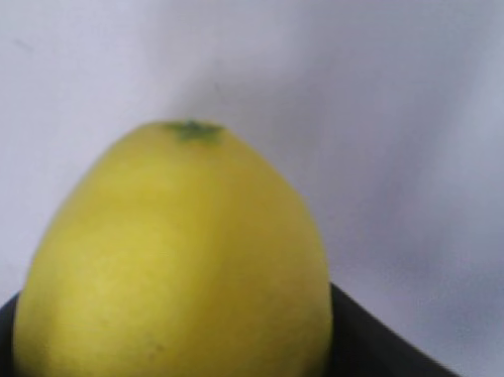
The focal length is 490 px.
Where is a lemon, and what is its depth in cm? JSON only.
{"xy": [173, 337], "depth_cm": 7.5}
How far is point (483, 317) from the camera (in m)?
0.18
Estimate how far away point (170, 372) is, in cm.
7.5
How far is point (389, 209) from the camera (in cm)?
15.4
